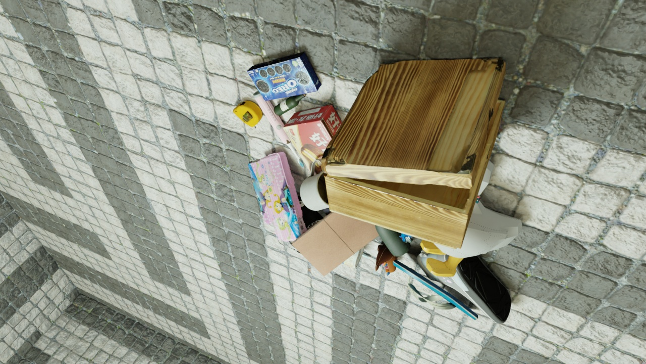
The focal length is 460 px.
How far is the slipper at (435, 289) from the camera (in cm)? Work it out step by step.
Edges: (394, 260), (478, 317)
Real span across the line of sight ≈ 26.7 cm
Apparent span = √((478 - 394)² + (317 - 260)²) = 102 px
Depth = focal length · real span / apparent span = 460 · 26.7 / 102 = 120.4 cm
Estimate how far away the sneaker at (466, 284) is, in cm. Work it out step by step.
Edges: (419, 253), (509, 314)
Real span across the line of sight ≈ 27.3 cm
Apparent span = √((509 - 419)² + (314 - 253)²) = 109 px
Depth = focal length · real span / apparent span = 460 · 27.3 / 109 = 115.2 cm
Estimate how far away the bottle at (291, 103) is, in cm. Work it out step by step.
Edges: (274, 112), (305, 94)
Real span across the line of sight ≈ 7.9 cm
Apparent span = √((305 - 274)² + (112 - 94)²) = 36 px
Depth = focal length · real span / apparent span = 460 · 7.9 / 36 = 100.9 cm
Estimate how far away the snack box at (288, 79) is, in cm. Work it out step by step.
Edges: (255, 86), (314, 70)
Real span across the line of sight ≈ 12.9 cm
Apparent span = √((314 - 255)² + (86 - 70)²) = 61 px
Depth = focal length · real span / apparent span = 460 · 12.9 / 61 = 97.3 cm
